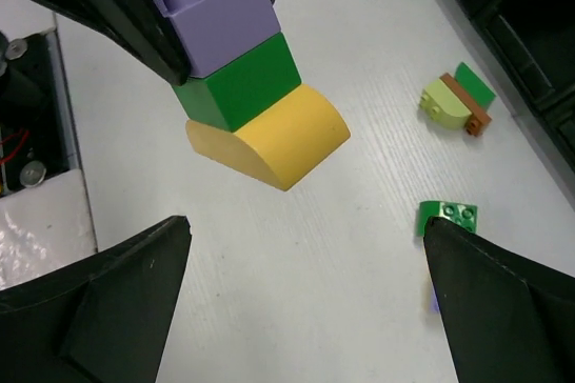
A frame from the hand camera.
Suppose the dark green lego near (459,213) is moved to where the lilac brick near (220,15) now sits. Which way does it go in the image, right or left? left
Rejecting the object shown lower in the frame, which of the dark green lego near (459,213) or the lilac brick near (220,15) would be chosen? the lilac brick
Starting at the green brick near (222,100) in the picture, which direction, left or right, leads horizontally to the dark green lego near (459,213)? right
If a ripple spread out evenly in all directions from the camera, which object would it pass first, the dark green lego near (459,213) or the green brick near (222,100)? the green brick
